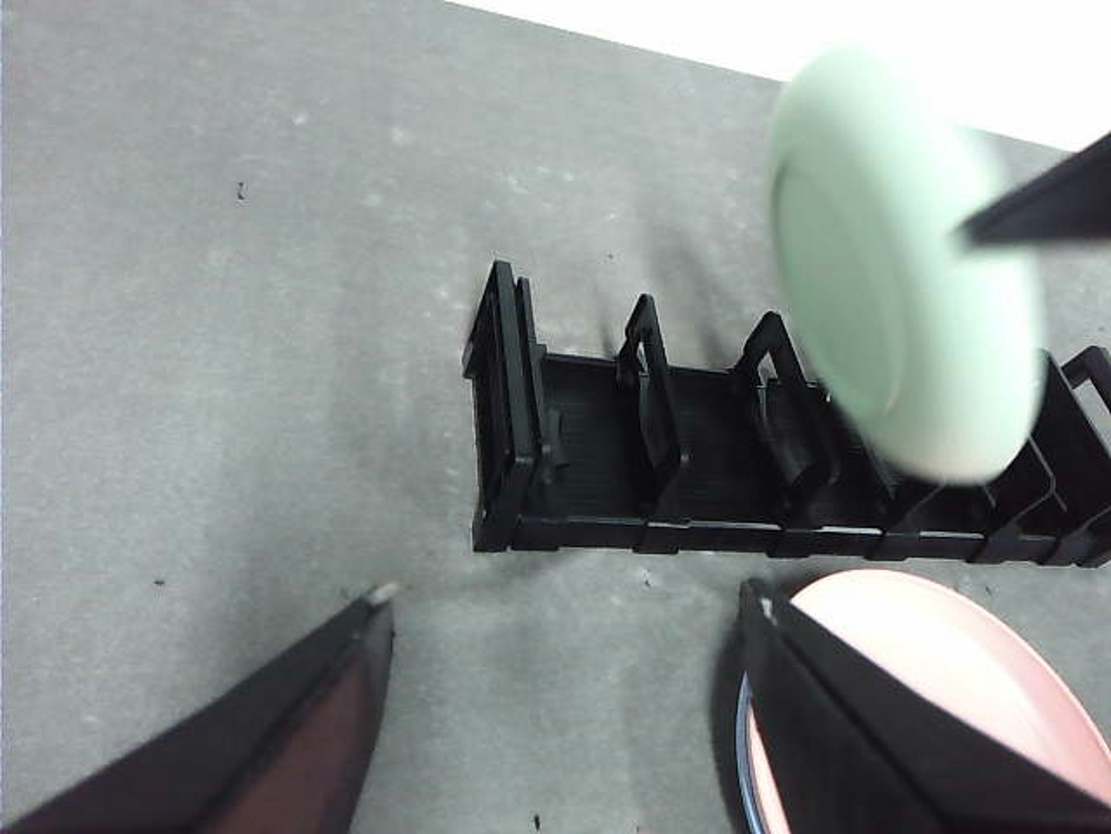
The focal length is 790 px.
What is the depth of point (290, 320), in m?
0.424
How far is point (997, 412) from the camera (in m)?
0.269
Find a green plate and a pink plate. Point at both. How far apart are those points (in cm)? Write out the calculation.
Green plate: pixel (893, 261), depth: about 27.1 cm
Pink plate: pixel (946, 668), depth: about 40.7 cm
Gap in the image plane: about 20.0 cm
Depth gap = 40.7 - 27.1 = 13.6 cm
Total distance = sqrt(gap in the image plane^2 + depth gap^2) = sqrt(20.0^2 + 13.6^2) = 24.2 cm
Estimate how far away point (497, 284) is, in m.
0.376
